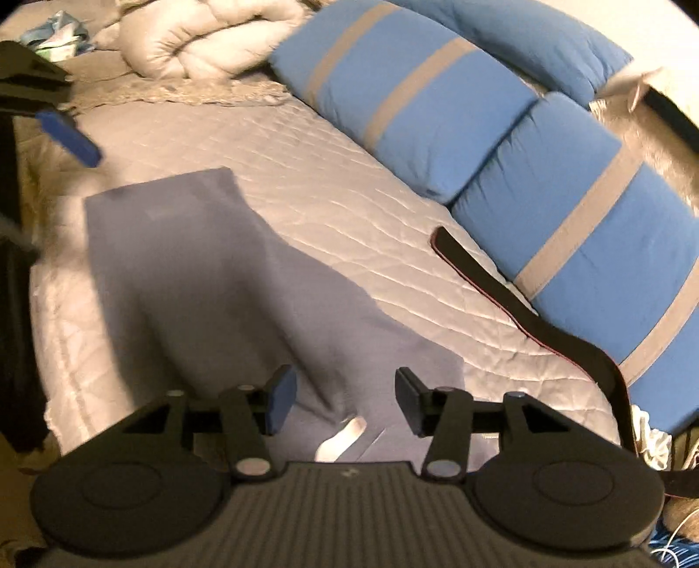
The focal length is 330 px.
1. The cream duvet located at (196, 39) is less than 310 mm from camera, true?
No.
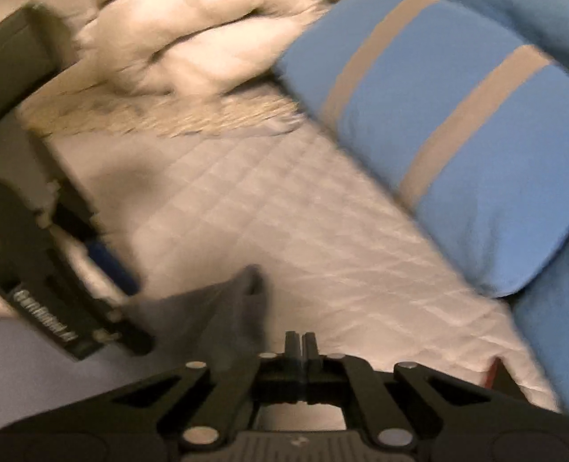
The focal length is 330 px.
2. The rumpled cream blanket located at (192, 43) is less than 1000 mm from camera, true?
Yes.
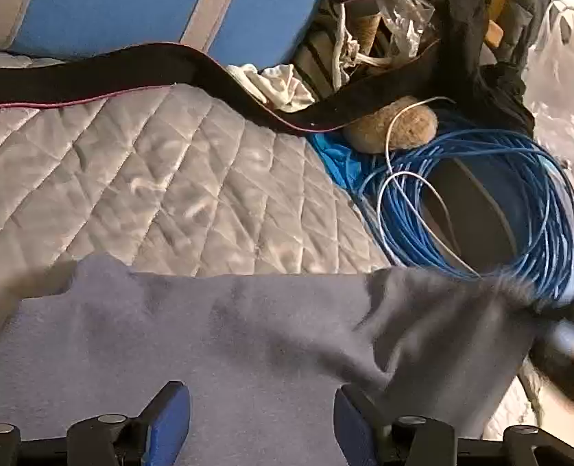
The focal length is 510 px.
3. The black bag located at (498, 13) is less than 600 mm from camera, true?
No.
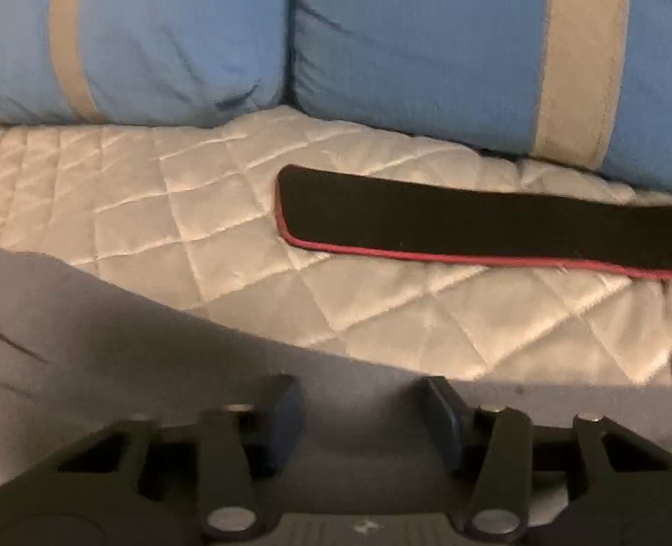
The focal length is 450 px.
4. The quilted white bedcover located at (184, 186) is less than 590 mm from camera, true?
Yes.
